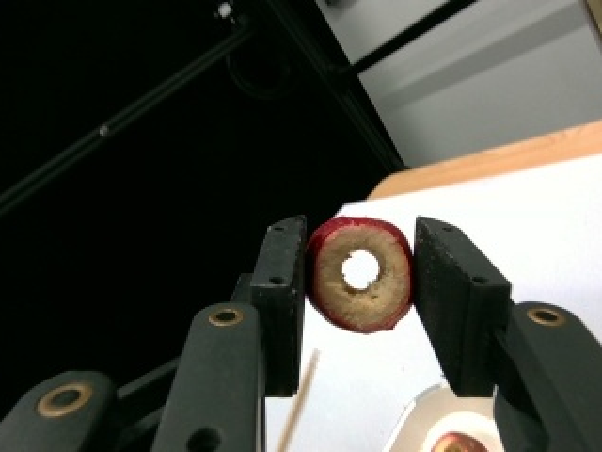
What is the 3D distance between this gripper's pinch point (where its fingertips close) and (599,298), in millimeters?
201

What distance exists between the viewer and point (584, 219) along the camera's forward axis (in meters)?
0.284

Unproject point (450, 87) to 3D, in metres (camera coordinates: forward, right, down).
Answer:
(1.495, 0.561, -0.517)

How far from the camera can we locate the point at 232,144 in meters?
1.342

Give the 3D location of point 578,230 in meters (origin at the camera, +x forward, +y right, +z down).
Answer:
(0.280, 0.199, 0.003)

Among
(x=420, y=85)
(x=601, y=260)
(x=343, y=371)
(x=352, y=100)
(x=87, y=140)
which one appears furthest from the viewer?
(x=420, y=85)

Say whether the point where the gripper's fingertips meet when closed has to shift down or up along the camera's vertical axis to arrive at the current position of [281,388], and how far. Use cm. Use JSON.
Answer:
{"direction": "down", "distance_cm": 2.2}

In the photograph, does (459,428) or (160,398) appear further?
(459,428)

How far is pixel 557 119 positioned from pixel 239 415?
161.2 centimetres

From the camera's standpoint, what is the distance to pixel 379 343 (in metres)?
0.333

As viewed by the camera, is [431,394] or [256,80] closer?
[431,394]

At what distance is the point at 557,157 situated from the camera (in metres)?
0.386

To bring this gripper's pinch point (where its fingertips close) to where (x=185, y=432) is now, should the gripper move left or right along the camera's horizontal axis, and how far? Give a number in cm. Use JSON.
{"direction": "left", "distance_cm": 2.9}

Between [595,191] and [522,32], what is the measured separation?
3.999 ft

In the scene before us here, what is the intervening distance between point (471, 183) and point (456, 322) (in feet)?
1.293

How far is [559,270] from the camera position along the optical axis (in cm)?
26.4

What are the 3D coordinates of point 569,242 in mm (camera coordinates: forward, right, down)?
(277, 190, 11)

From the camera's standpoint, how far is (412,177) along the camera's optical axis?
1.895ft

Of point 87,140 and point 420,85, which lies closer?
point 87,140

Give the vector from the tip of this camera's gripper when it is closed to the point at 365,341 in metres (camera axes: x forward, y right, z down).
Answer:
(0.236, 0.041, 0.091)

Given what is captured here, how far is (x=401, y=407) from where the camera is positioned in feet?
0.876

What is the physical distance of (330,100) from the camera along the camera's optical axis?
1.387 metres

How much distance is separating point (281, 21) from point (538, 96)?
0.892m

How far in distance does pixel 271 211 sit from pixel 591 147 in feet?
3.628

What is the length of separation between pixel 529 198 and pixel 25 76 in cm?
121.3

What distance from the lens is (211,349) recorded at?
0.063m

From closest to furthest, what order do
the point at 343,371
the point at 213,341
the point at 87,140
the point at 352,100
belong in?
the point at 213,341
the point at 343,371
the point at 87,140
the point at 352,100
